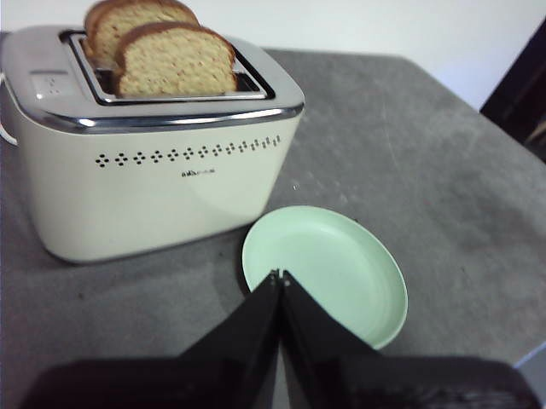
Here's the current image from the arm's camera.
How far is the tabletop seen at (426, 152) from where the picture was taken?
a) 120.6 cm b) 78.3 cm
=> b
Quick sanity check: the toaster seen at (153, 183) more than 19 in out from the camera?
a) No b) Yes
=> a
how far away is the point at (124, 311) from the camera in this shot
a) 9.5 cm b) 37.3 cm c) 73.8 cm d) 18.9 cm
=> b
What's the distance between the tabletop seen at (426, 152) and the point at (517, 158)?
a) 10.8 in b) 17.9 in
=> a
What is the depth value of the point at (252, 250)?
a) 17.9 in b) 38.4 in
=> a
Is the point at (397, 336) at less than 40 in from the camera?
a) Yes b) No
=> a
